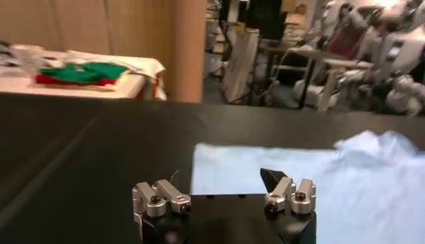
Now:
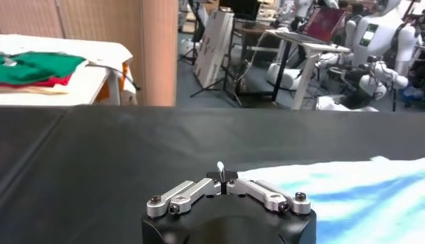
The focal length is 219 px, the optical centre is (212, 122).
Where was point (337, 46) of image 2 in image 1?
[359, 61]
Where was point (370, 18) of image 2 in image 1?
[396, 34]
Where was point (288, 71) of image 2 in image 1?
[314, 88]
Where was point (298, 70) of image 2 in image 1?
[323, 86]
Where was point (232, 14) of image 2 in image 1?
[257, 35]
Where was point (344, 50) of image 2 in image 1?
[367, 65]
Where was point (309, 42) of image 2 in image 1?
[331, 58]
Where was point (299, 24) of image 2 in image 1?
[325, 42]
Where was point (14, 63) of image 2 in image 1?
[82, 69]
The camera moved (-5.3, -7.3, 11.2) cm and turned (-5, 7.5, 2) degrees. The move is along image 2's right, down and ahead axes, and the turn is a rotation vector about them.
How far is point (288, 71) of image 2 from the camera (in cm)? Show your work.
Match in image 1: (314, 88)
Lens distortion: small
Without the rotation = (314, 88) rotated by (5, -7.5, -2) degrees = (281, 67)
Shift in x = 281 - 288 = -7 px, too small to triangulate
Depth: about 277.9 cm
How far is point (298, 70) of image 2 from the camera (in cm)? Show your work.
Match in image 1: (323, 86)
Lens distortion: small
Without the rotation = (323, 86) rotated by (5, -7.5, -2) degrees = (289, 65)
Shift in x = 289 - 298 = -9 px, too small to triangulate
Depth: about 279.4 cm
